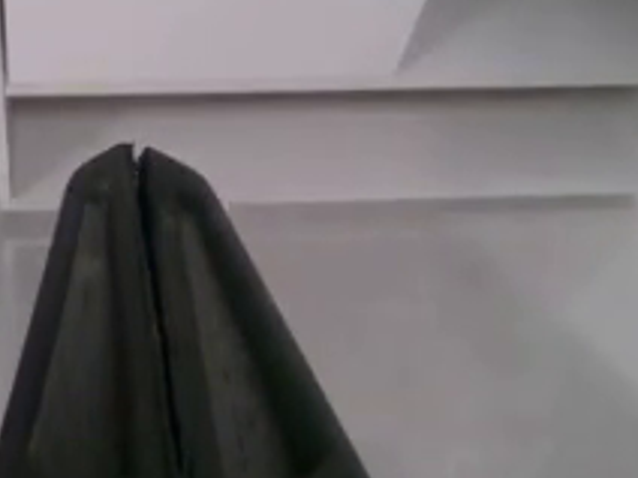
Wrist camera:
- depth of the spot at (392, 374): 668 mm
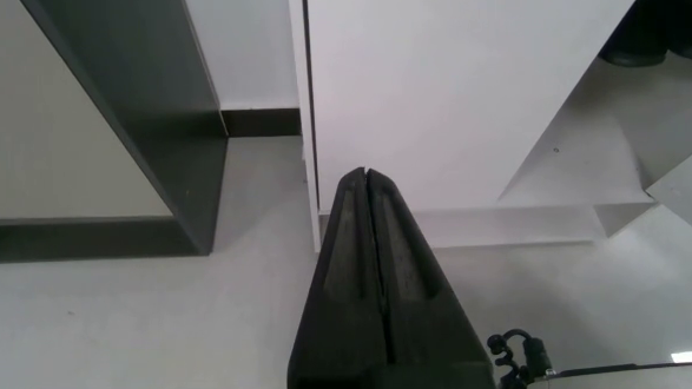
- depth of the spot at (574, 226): 618 mm
